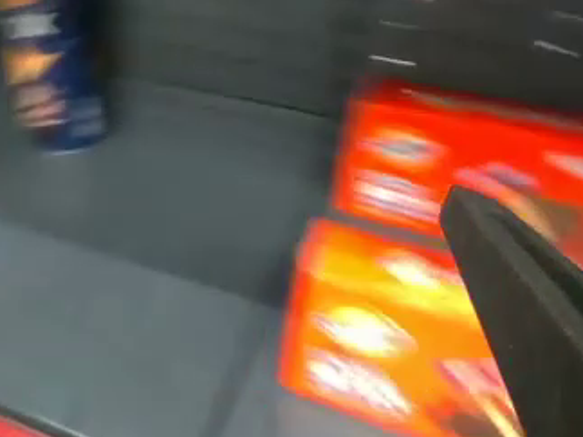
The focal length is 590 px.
From where the camera sits, does the spot at pixel (69, 336) lie nearer than the spot at pixel (327, 212)?
yes
Would you say the spot at pixel (31, 165) sits under 30 centimeters away from the camera?
no
What's the distance to the spot at pixel (535, 244) from the camera position (centimeters)?
11.1 centimeters or so.
What is the direct line distance between the spot at pixel (69, 336) and the spot at pixel (275, 390) (centimeters)?
13.1 centimeters or so.
What's the distance to the spot at pixel (278, 374) from the camera position (centimeters)?
The depth is 35.8 centimeters.
